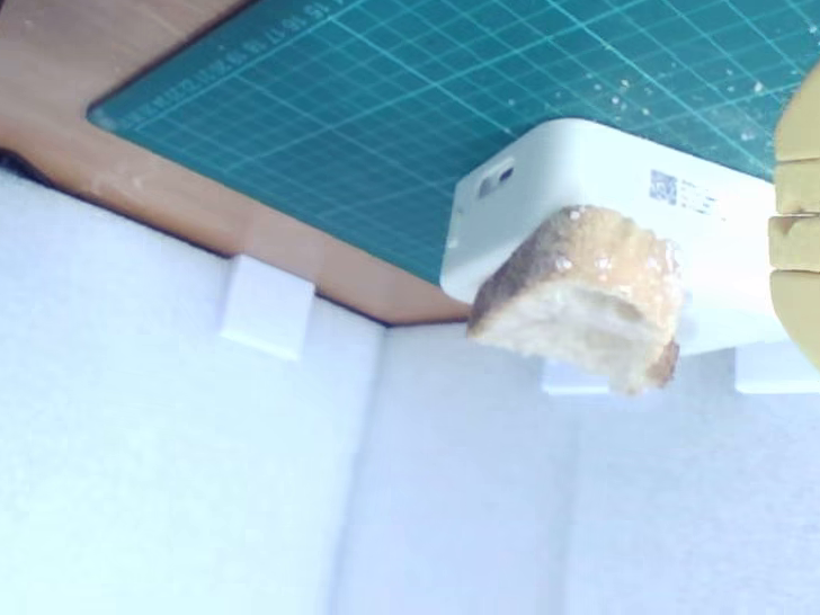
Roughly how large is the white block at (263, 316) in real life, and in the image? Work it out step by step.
Actual size: about 6.2 cm
Opposite edges: (256, 348), (274, 269)
Size in pixels = sqrt((274 - 256)^2 + (348 - 269)^2) = 81 px
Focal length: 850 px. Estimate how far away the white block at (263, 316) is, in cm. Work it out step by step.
Distance from the camera = focal length * actual size / size in pixels = 850 * 6.2 / 81 = 65.1 cm
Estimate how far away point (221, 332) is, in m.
0.64
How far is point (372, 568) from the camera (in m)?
0.65
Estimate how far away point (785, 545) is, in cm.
42.8
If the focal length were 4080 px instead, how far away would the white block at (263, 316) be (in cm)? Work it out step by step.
Distance from the camera = focal length * actual size / size in pixels = 4080 * 6.2 / 81 = 312.3 cm
